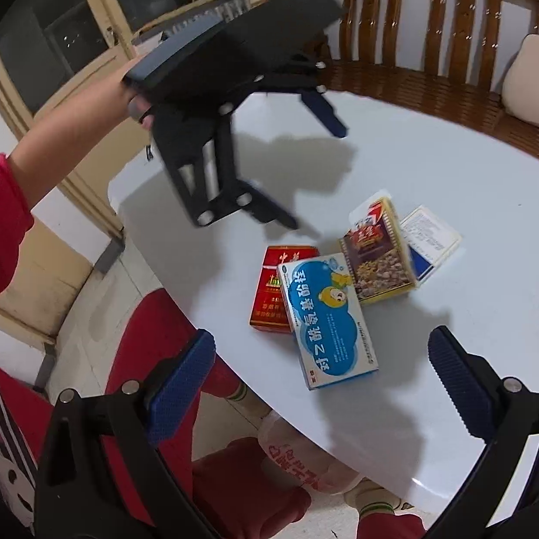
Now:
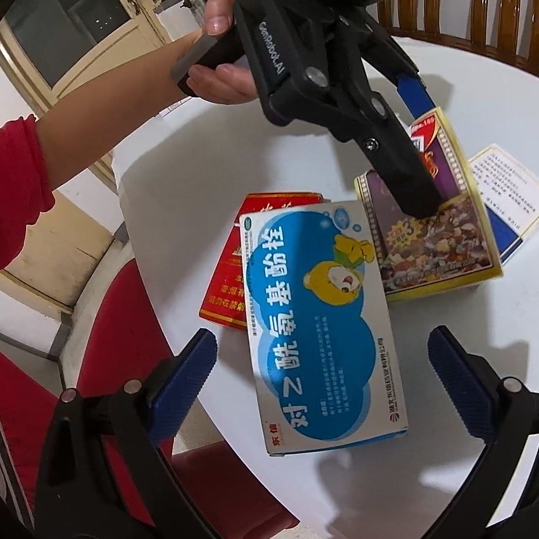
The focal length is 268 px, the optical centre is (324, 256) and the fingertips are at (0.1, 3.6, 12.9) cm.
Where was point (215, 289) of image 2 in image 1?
[258, 307]
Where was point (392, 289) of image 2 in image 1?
[361, 298]
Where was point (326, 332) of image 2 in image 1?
[332, 321]
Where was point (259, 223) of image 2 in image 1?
[291, 269]
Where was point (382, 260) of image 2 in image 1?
[355, 283]
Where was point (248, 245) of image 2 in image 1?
[287, 281]
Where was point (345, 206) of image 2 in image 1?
[334, 256]
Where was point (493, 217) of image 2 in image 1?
[415, 255]
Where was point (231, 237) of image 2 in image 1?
[262, 275]
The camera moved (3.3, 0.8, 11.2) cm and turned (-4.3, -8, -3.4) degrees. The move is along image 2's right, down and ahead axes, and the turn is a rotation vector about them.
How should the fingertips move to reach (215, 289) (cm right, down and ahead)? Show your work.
In image 1: (258, 307)
Lens distortion: small
Without the rotation = (258, 307) rotated by (4.3, 8, 3.4) degrees = (295, 283)
Parallax in x = 295 - 215 = 80 px
Pixels from centre = 295 - 324 = -29 px
Depth = (focal length * move right - pixels from centre * move ahead) / parallax = (268 * 3.3 - (-29) * 11.2) / 80 = (884.4 - (-324.8)) / 80 = 1209.2 / 80 = 15.1 cm
Right of the camera ~ -6.6 cm
Down from the camera ~ 2.0 cm
Offset = (right, down, depth) - fingertips = (-6.6, 2.0, 15.1) - (0.1, 3.6, 12.9) = (-6.7, -1.6, 2.2) cm
Between the fingers? no
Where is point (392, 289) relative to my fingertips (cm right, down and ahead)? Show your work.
In image 1: (361, 298)
Lens distortion: small
Without the rotation = (361, 298) rotated by (4.3, 8, 3.4) degrees = (398, 282)
Parallax in y = 282 - 289 = -7 px, too small to triangulate
Depth by eye ~ 11.4 cm
Right of the camera = (x - centre x) * depth / focal length = (392 - 324) * 11.4 / 268 = 2.9 cm
Down from the camera = (y - centre y) * depth / focal length = (289 - 256) * 11.4 / 268 = 1.4 cm
Offset = (right, down, depth) - fingertips = (2.9, 1.4, 11.4) - (0.1, 3.6, 12.9) = (2.8, -2.2, -1.5) cm
Between the fingers? no
